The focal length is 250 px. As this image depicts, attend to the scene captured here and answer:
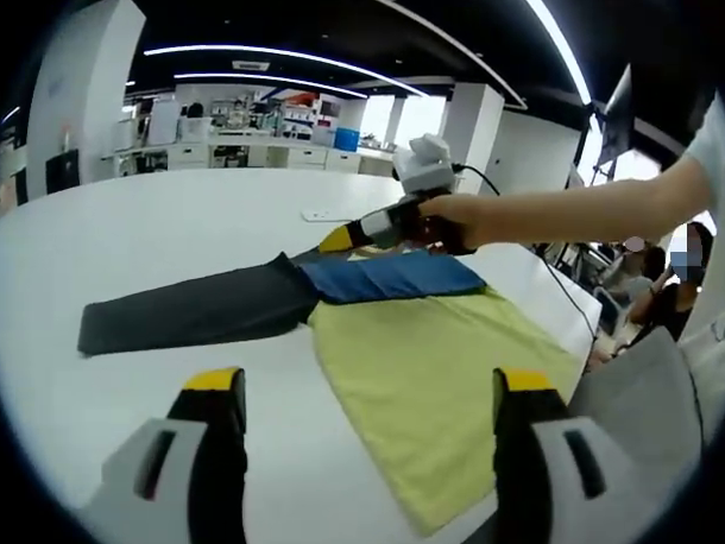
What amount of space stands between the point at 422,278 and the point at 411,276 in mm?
19

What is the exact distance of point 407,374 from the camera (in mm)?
239

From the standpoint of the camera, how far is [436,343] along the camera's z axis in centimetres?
28.7

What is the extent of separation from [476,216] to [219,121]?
22.186 feet

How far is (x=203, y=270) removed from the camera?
1.019ft

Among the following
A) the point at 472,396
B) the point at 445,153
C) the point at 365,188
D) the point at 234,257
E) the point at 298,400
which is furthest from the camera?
the point at 365,188

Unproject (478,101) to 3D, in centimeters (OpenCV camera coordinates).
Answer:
(199.3, -294.4, 325.0)

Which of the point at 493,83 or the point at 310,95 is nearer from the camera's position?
the point at 493,83

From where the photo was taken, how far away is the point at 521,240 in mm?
268

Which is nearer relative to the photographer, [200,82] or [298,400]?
[298,400]

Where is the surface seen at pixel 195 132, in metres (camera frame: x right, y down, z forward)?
(-1.496, -1.229, 1.602)

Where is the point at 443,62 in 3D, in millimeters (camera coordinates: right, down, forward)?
(1374, -3580, 2987)

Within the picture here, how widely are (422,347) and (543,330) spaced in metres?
0.26

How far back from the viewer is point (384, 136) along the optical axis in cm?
596.1

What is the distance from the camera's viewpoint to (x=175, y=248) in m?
0.34

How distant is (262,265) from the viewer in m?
0.35

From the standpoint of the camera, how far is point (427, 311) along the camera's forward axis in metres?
0.34

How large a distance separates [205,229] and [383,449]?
461mm

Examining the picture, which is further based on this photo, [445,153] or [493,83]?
[493,83]

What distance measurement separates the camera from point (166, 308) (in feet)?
0.76

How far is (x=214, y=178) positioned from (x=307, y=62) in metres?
5.57

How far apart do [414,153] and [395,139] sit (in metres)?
6.50

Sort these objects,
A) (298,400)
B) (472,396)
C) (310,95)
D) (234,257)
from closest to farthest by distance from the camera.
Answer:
(298,400) < (472,396) < (234,257) < (310,95)
